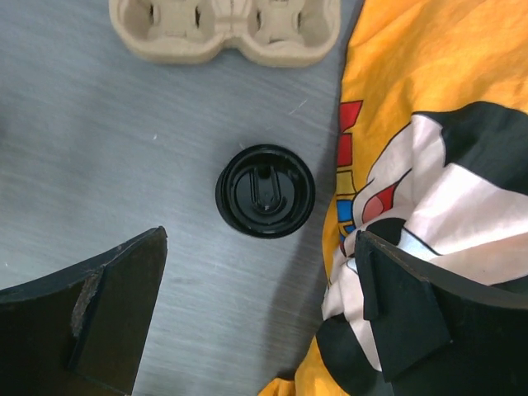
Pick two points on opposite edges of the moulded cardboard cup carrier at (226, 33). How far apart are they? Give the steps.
True size ≈ 20.4 cm
Edges: (118, 33), (337, 33)
Size in pixels = 337 - 118 = 219 px
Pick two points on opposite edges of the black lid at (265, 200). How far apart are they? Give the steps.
True size ≈ 8.8 cm
Edges: (265, 144), (265, 238)
Size in pixels = 238 - 144 = 94 px
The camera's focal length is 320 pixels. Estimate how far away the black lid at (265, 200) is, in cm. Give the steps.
Distance = focal length · true size / size in pixels = 320 · 8.8 / 94 = 30.0 cm
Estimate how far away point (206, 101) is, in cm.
36.0
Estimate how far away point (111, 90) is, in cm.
34.1
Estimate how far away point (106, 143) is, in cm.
34.4
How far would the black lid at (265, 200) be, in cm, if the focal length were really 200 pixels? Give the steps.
Distance = focal length · true size / size in pixels = 200 · 8.8 / 94 = 18.7 cm
